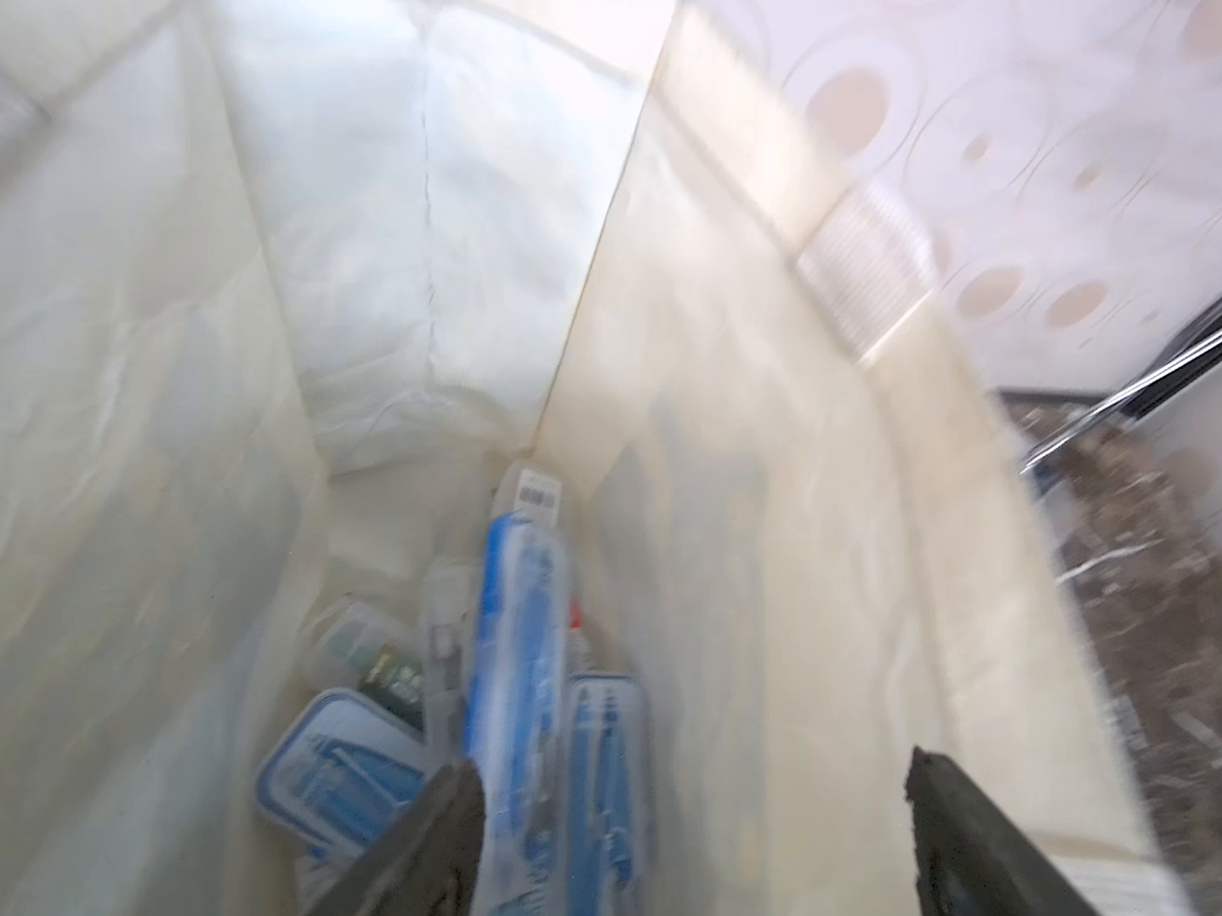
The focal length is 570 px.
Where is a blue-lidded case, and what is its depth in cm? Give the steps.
Position in the image: (516, 687)
Edge pixels: (465, 744), (561, 748)
Size in pixels = sqrt((561 - 465)^2 + (748 - 744)^2) = 96 px
Actual size: about 4.0 cm
Depth = focal length * actual size / size in pixels = 570 * 4.0 / 96 = 23.8 cm
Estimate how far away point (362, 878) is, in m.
0.07
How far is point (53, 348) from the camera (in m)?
0.12
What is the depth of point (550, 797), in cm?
24.5
